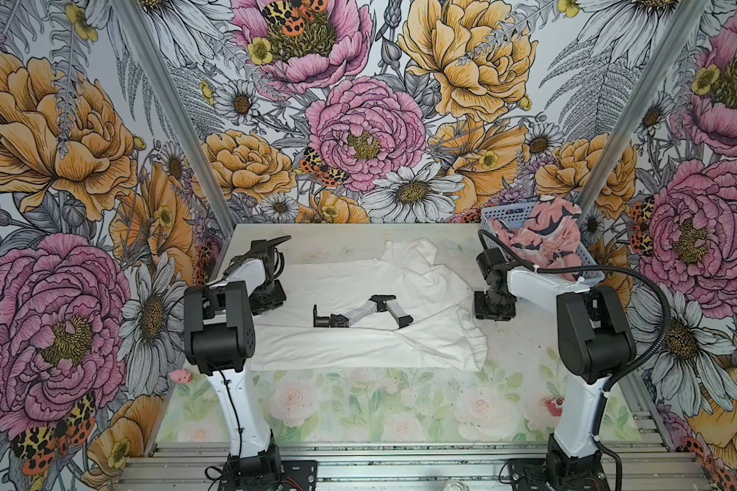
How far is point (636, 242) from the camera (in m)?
0.967
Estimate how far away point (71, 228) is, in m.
0.642
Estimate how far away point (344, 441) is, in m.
0.807
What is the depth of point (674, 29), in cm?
79.4
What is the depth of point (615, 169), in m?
1.053
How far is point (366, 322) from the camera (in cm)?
99.8
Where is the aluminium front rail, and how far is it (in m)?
(165, 477), 0.781 m
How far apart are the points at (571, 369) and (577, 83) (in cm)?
74.1
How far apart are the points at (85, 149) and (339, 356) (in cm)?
69.0
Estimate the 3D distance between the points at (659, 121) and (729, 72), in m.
0.183
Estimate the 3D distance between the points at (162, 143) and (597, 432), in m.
1.133
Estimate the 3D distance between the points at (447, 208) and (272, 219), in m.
0.612
